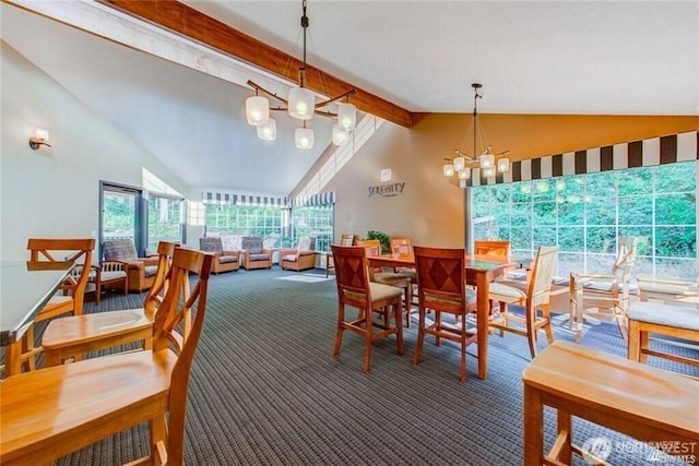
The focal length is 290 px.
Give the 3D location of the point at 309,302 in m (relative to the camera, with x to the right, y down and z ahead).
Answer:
(-0.62, 1.09, 4.59)

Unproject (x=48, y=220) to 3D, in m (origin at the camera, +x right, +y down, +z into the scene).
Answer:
(-4.06, -0.16, 3.96)

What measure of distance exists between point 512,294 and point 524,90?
220 centimetres

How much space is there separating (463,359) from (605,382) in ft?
4.07

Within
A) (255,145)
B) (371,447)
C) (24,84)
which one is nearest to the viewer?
(371,447)

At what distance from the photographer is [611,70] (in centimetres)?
231

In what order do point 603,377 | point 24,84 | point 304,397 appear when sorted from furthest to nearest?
point 24,84 > point 304,397 > point 603,377

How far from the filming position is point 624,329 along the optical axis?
3.05 metres

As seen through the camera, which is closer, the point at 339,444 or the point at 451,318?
the point at 339,444

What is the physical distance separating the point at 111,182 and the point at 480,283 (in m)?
6.04

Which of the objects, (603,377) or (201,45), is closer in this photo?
(603,377)

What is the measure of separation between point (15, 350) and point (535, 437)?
2.37 meters

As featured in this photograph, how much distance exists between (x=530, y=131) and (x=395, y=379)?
12.7 feet

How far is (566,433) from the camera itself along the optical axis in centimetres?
128

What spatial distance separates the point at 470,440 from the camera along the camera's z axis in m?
1.61

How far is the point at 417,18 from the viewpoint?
89.6 inches

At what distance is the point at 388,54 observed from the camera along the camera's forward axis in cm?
301

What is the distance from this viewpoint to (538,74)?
271 cm

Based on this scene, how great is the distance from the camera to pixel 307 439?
5.35ft

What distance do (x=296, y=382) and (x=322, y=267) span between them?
602 cm

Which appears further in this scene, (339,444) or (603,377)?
(339,444)

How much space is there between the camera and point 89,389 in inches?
39.0

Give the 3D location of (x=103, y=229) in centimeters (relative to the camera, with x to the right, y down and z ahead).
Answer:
(-427, -6, 508)
